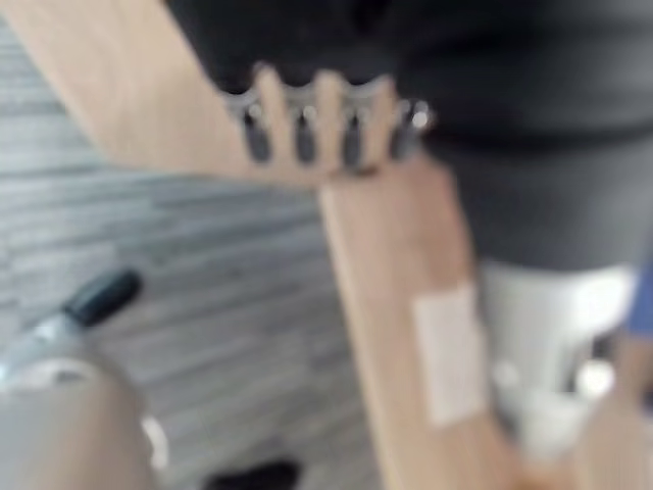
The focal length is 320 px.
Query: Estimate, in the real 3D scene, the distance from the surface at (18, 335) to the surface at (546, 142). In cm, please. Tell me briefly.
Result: Close to 72.3 cm.
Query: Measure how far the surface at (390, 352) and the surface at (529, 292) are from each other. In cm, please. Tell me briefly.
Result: I get 59.4 cm.
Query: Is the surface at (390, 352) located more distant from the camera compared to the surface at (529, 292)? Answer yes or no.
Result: yes
